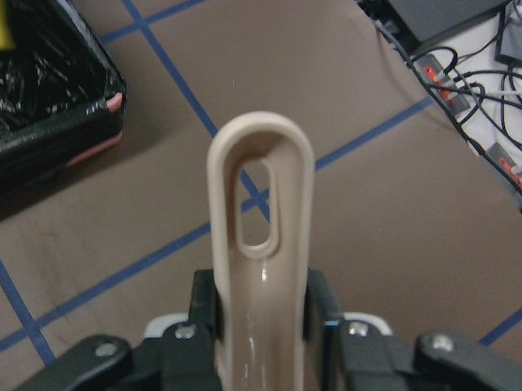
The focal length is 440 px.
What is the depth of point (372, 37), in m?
0.507
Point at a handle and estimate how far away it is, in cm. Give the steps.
Pixel: (260, 278)
Edges: (213, 261), (307, 261)
Size in pixels = 307 - 213 = 94 px
Actual size ≈ 2.9 cm
Distance = focal length × actual size / size in pixels = 440 × 2.9 / 94 = 13.6 cm
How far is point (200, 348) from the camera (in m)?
0.103
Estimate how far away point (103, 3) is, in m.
0.481
